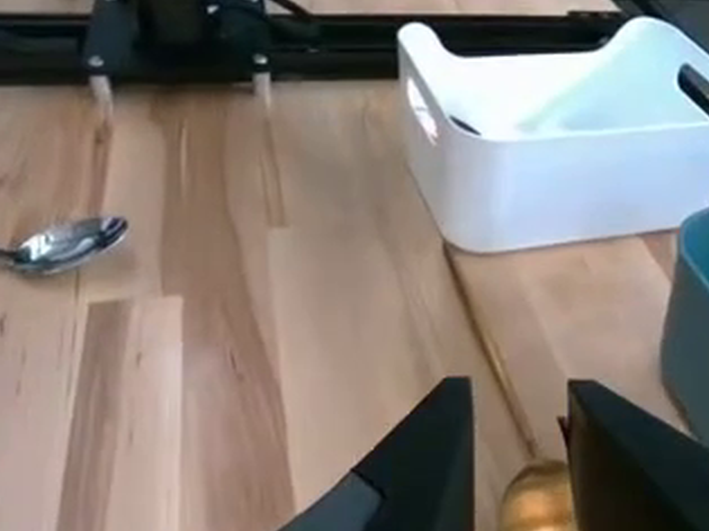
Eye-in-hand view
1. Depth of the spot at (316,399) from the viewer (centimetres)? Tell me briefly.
In camera coordinates, the spot at (316,399) has a depth of 33.9 cm.
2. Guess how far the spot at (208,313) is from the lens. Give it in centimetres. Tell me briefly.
The spot at (208,313) lies at roughly 37.7 cm from the camera.
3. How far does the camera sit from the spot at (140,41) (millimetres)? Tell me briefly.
The spot at (140,41) is at a depth of 539 mm.
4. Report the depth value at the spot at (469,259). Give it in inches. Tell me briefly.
The camera is separated from the spot at (469,259) by 16.3 in.
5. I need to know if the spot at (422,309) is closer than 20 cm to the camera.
No.
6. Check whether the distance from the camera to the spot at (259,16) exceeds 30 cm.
Yes.
